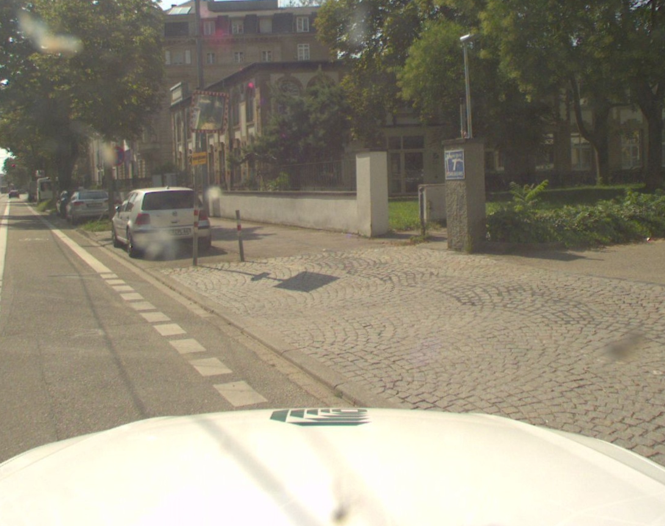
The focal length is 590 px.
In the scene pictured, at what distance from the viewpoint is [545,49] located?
611 inches

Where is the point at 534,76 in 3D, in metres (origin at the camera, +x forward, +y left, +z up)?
(15.09, -5.22, 4.79)

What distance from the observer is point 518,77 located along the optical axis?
50.8 ft

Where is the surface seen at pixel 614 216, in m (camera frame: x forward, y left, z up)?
(10.95, -5.11, 0.86)

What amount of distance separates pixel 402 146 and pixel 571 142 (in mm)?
10189

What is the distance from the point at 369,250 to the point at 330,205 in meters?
3.75

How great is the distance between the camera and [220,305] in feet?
24.0

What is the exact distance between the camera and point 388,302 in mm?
7337

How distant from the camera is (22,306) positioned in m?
7.36

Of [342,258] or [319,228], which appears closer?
[342,258]

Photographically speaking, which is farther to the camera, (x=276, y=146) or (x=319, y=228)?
(x=276, y=146)

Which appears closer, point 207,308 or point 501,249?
point 207,308

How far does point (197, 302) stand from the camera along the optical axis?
303 inches

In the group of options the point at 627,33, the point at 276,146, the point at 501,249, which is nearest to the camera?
the point at 501,249

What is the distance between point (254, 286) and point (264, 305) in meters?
1.21

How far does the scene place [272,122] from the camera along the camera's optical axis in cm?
2761

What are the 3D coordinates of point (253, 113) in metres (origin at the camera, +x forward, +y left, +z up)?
(34.80, 4.78, 8.90)

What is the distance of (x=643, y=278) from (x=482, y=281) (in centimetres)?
193

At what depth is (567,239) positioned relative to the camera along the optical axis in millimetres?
10161

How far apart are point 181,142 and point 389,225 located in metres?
38.5

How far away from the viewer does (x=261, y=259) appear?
1085 centimetres

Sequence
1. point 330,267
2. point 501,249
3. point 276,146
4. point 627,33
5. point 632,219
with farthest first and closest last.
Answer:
point 276,146 → point 627,33 → point 632,219 → point 501,249 → point 330,267

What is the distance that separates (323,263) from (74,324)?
449cm
